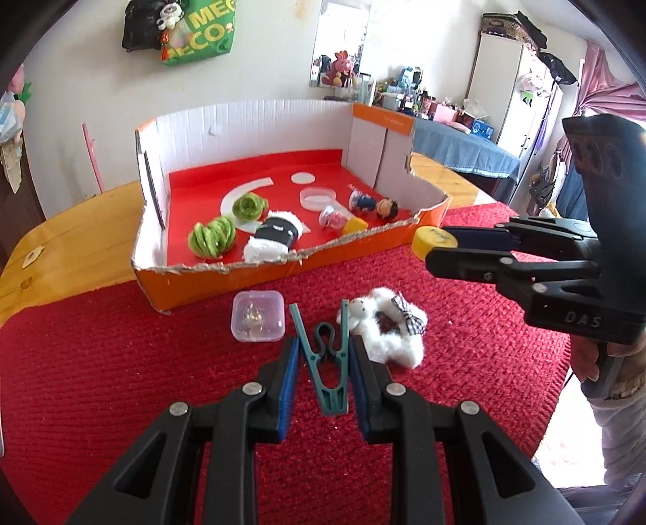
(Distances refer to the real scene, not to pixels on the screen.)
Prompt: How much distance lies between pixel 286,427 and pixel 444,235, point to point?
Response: 14.3 cm.

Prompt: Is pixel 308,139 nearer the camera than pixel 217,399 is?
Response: No.

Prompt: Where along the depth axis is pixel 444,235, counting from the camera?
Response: 14.8 cm.

